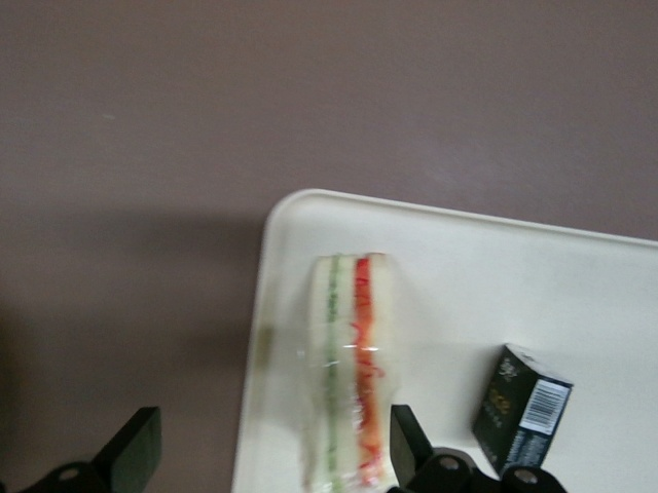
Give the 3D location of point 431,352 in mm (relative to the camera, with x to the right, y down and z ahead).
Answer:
(73, 74, 292)

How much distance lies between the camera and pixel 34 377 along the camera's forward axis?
30.4 cm

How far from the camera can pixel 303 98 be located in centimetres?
27.5

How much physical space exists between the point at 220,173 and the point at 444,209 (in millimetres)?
160

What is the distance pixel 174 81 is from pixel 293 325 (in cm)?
19.1

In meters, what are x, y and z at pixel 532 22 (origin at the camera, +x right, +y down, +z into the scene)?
(0.134, -0.154, 0.265)

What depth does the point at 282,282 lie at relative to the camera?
288mm

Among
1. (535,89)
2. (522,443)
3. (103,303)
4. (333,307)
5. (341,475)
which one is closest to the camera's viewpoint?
(341,475)

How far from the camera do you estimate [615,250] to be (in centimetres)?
28.0

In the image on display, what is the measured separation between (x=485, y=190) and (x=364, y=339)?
14.4 cm

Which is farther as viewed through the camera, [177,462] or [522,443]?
[177,462]

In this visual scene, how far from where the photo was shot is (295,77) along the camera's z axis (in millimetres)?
273

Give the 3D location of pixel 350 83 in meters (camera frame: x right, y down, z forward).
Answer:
(0.012, -0.115, 0.273)

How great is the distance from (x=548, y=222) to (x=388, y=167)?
0.392 ft

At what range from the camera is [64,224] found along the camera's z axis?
28.9cm

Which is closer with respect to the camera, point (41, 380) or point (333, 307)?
point (333, 307)

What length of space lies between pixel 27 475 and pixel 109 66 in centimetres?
31.9

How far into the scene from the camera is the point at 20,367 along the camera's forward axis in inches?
11.95

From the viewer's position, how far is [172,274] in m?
0.292

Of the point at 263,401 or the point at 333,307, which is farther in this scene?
the point at 263,401

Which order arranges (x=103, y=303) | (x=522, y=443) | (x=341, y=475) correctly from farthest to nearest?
(x=103, y=303) → (x=522, y=443) → (x=341, y=475)

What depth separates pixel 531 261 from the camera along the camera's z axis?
0.282m

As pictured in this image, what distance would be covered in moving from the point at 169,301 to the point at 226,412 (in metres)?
0.095
